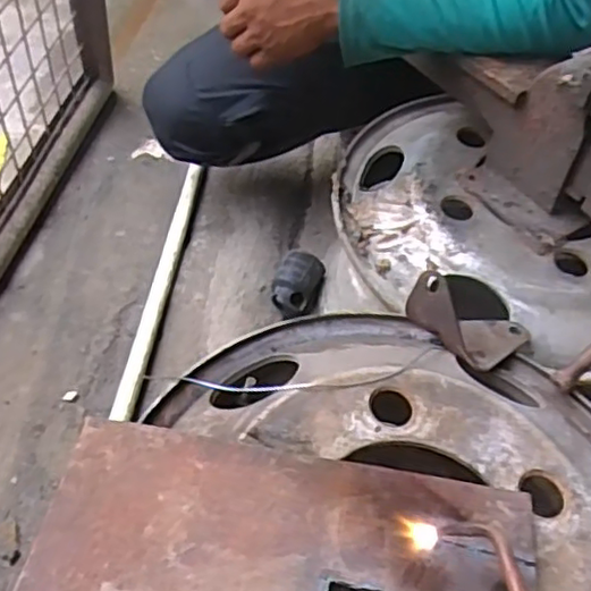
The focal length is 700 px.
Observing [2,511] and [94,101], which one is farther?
[94,101]

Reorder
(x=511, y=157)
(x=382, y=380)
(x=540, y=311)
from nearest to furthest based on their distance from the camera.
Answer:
(x=382, y=380), (x=540, y=311), (x=511, y=157)

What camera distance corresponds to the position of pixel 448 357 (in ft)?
1.930

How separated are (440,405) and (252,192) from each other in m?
0.549

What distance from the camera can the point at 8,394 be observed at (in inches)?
30.22

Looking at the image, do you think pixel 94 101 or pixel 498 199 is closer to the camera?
pixel 498 199

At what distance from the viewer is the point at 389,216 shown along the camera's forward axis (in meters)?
0.731

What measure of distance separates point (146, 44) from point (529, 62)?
81.8 centimetres

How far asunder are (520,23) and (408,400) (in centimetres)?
38.1

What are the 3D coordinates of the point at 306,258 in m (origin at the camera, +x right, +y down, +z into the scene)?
(0.014, -0.047, 0.881)

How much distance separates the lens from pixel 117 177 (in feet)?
3.372

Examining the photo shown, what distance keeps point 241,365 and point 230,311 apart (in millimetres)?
262

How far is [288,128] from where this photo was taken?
0.918m

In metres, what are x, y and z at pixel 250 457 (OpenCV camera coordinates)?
(-0.032, 0.113, 0.490)

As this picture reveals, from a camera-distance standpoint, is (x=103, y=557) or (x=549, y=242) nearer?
(x=103, y=557)

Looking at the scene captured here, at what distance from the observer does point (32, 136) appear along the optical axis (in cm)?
93.8

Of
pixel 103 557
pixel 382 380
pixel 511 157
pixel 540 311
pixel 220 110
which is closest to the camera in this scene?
pixel 103 557

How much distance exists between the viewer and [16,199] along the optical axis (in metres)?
0.900

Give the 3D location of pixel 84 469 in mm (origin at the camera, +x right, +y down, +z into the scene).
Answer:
(-143, 118, 478)

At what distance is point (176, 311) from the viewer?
2.768ft

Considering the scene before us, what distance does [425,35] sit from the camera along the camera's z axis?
0.682 metres

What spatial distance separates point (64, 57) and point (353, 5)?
0.525 metres

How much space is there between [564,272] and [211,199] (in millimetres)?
506
